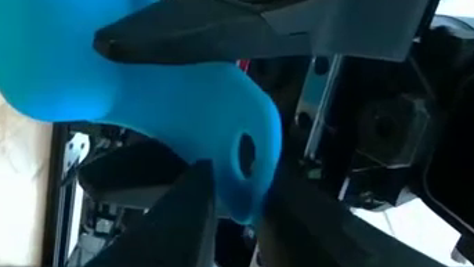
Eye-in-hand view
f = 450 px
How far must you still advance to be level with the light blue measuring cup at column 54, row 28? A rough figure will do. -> Approximately 2 centimetres.
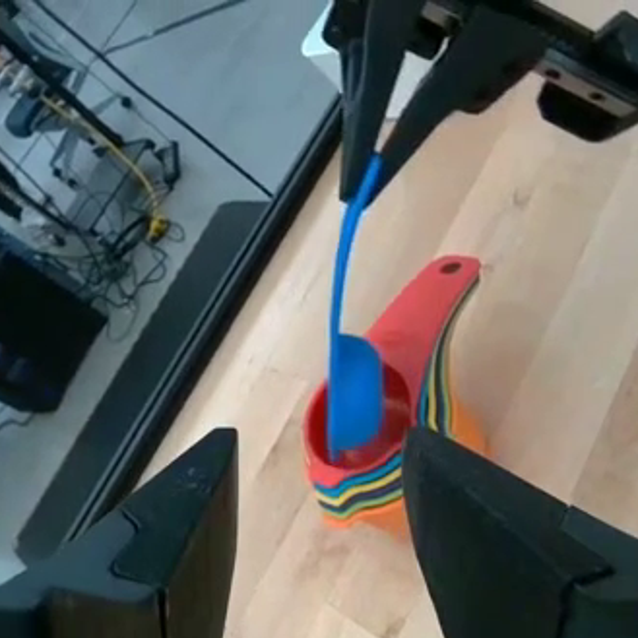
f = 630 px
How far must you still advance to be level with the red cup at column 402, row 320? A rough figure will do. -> Approximately 20 centimetres.
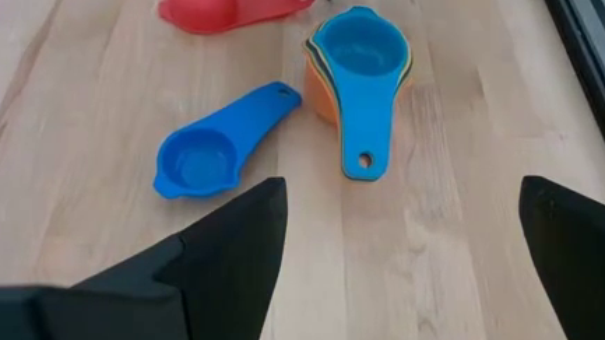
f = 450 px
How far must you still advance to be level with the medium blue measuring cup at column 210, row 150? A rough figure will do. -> Approximately 20 centimetres.
